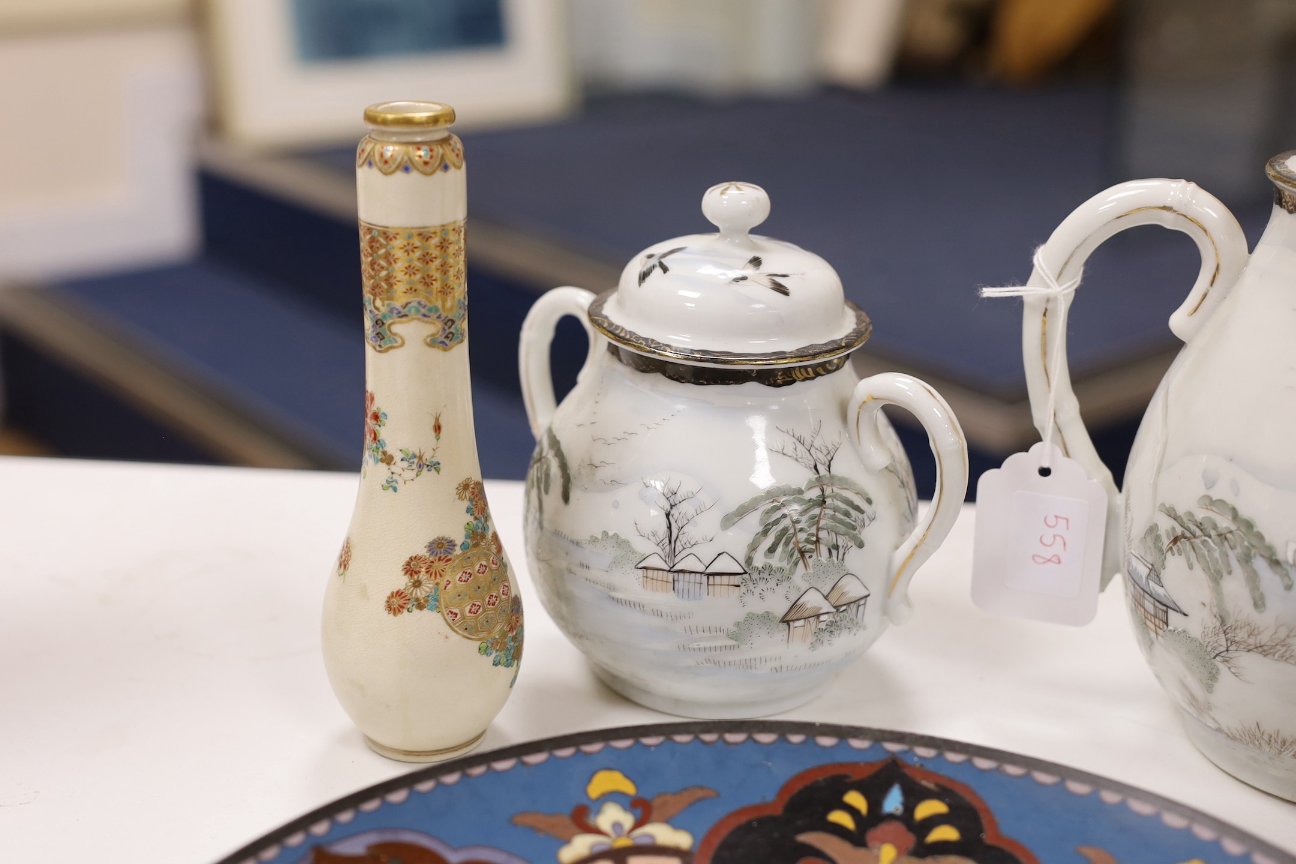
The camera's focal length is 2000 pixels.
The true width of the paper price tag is 1.2 inches.
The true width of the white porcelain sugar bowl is 3.9 inches.
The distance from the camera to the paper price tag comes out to 18.8 inches.
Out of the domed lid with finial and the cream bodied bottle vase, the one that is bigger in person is the cream bodied bottle vase.
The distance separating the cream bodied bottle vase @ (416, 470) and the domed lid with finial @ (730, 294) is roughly 3.1 inches.
